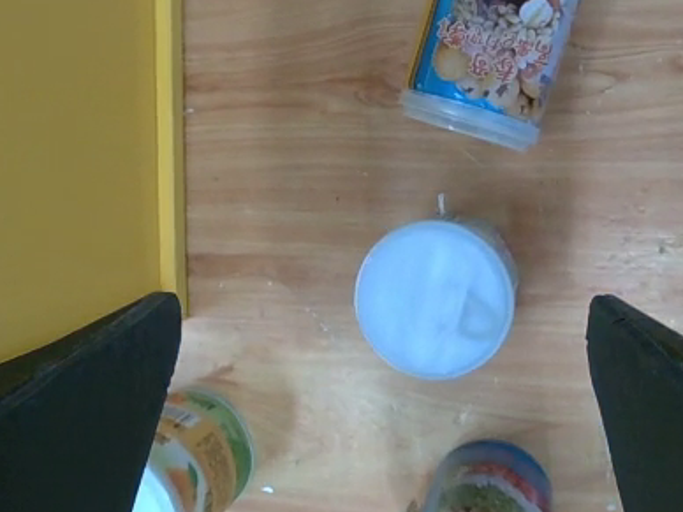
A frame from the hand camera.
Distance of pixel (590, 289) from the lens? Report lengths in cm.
33.5cm.

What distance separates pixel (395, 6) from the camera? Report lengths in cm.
34.6cm.

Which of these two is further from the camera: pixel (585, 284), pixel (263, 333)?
Pixel (263, 333).

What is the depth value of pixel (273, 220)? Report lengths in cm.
38.1cm.

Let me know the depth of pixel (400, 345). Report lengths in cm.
29.7cm.

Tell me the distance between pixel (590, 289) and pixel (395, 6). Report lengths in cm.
17.6cm.

